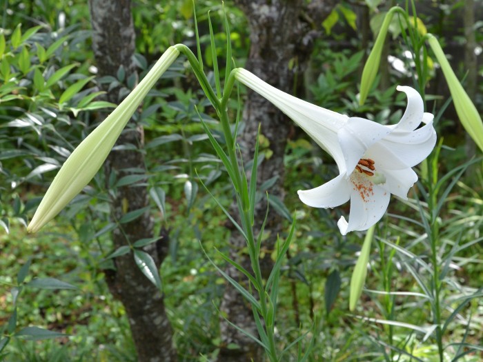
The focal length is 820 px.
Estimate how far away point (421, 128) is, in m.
0.58
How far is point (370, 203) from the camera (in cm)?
61.8
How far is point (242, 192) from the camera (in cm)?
59.9
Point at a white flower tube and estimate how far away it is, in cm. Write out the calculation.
Position in the image: (358, 152)
Edges: (235, 76), (413, 183)
Span in pixels = sqrt((413 - 235)**2 + (183 - 76)**2) = 208 px
Physical span ~ 14.9 cm
Depth = focal length * physical span / span in pixels = 820 * 14.9 / 208 = 58.7 cm
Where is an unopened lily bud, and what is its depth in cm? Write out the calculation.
Position in the image: (96, 148)
Edges: (30, 231), (176, 47)
Span in pixels = sqrt((176 - 30)**2 + (231 - 47)**2) = 235 px
Physical span ~ 15.6 cm
Depth = focal length * physical span / span in pixels = 820 * 15.6 / 235 = 54.4 cm
